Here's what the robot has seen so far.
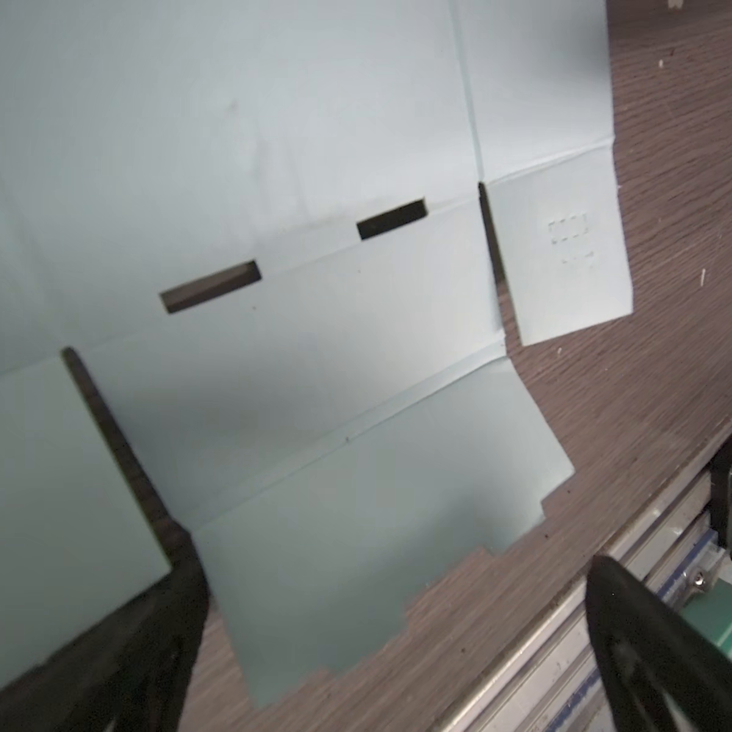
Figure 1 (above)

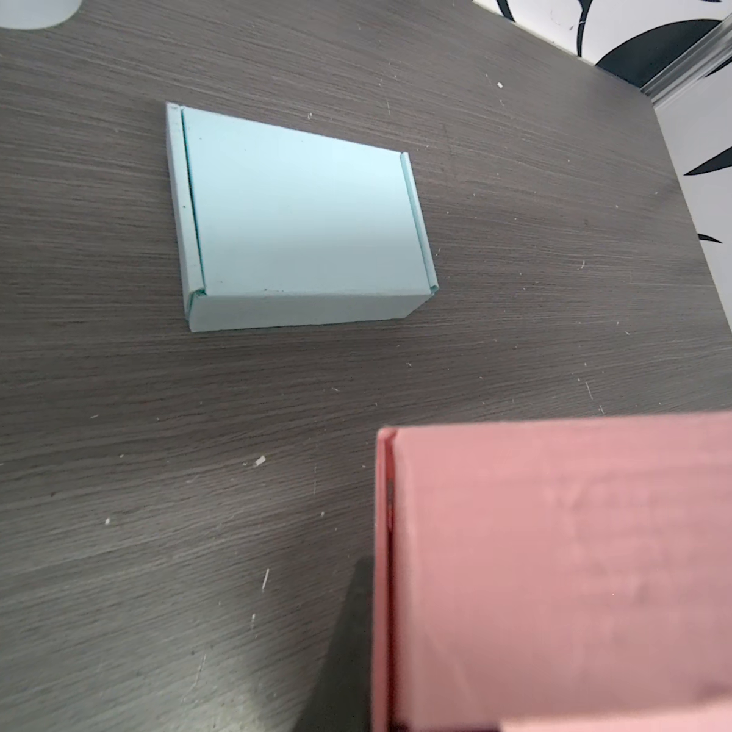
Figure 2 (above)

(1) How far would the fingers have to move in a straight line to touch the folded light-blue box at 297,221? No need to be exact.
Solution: 8 inches
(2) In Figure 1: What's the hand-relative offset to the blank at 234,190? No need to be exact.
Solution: left by 1 inch; up by 3 inches; forward by 1 inch
